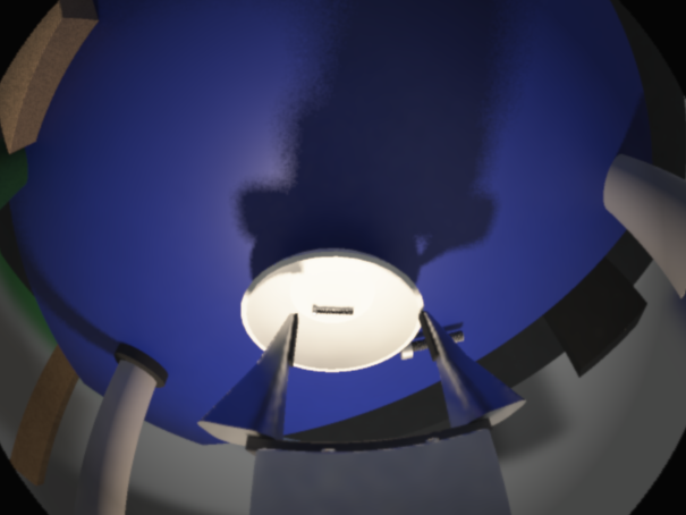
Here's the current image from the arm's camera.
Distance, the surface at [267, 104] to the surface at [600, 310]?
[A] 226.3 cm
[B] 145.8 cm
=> B
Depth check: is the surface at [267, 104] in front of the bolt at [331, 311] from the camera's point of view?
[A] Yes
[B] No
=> A
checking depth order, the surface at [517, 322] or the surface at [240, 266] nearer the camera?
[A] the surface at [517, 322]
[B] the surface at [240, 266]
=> B
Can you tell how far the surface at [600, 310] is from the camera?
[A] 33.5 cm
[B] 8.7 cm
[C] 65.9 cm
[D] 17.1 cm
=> C
